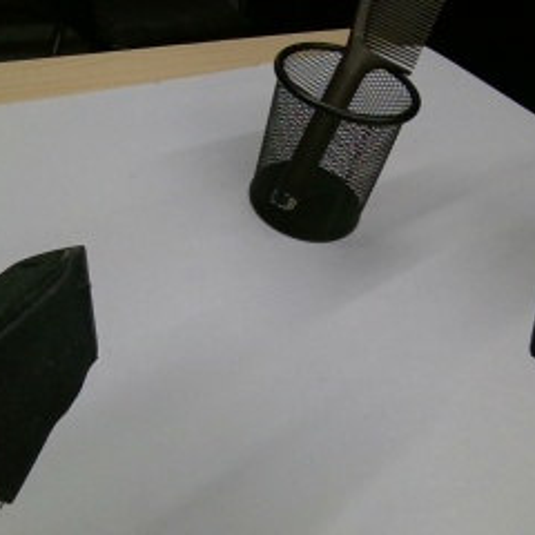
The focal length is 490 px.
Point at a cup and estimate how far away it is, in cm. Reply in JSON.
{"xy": [324, 143], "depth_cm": 27.6}
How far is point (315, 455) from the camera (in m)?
0.23
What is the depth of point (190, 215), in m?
0.32
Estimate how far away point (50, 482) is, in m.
0.20
